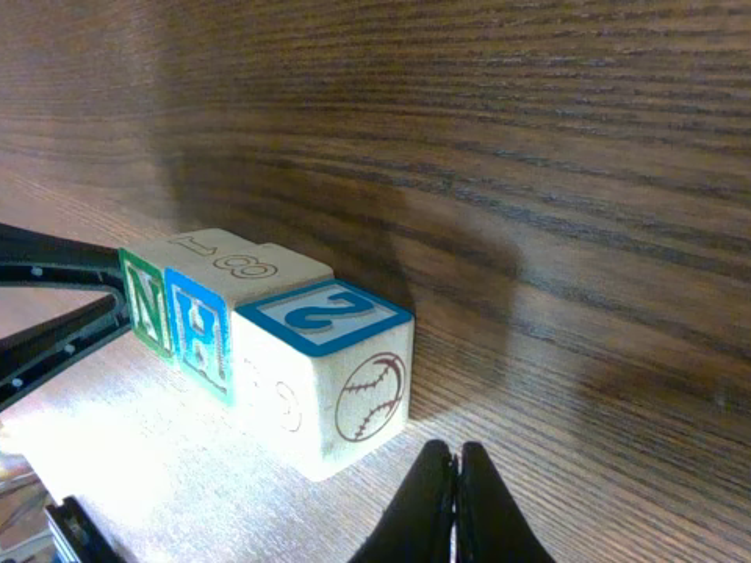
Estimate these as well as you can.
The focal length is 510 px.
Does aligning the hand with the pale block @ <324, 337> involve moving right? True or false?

false

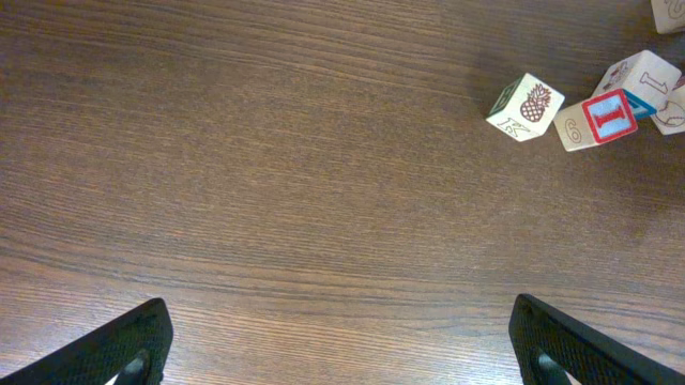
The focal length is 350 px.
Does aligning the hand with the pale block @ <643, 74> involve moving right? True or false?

true

